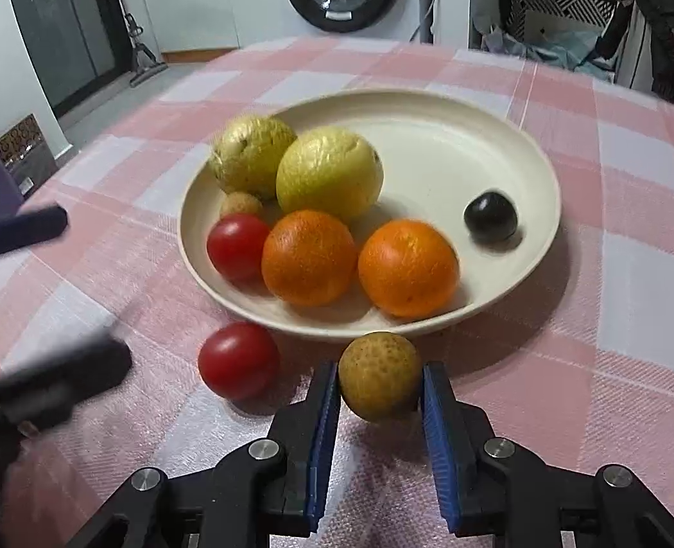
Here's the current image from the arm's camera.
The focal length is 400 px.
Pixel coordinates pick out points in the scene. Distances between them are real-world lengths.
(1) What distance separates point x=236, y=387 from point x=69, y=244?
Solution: 0.205 metres
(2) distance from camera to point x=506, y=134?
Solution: 0.209 metres
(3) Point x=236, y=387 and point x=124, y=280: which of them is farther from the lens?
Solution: point x=124, y=280
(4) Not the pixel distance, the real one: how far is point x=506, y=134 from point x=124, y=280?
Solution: 0.241 metres
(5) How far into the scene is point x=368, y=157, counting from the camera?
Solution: 0.172 metres
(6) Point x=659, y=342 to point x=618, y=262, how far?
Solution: 0.050 metres
